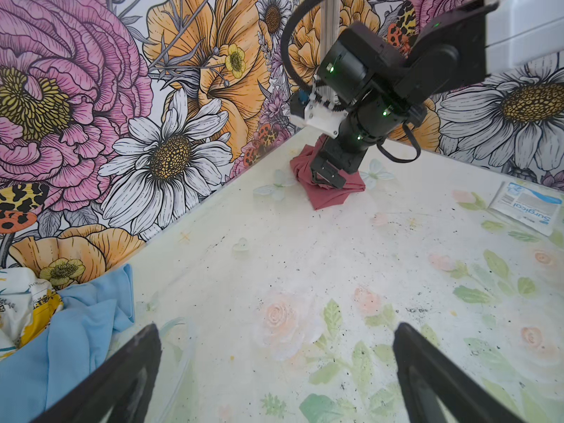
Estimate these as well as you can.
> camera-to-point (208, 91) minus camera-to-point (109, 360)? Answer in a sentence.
Depth difference is 44.6cm.
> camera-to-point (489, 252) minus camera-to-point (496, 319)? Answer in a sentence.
Depth difference is 7.1cm.
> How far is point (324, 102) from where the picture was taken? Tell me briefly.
Maybe 36.0cm.
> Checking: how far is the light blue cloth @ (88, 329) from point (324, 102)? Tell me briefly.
Roughly 49.0cm.
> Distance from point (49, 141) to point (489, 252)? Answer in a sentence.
It comes to 76.3cm.
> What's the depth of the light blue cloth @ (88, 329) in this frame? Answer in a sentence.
I'd estimate 36.9cm.
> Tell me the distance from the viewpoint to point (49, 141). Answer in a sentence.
It's 36.3cm away.
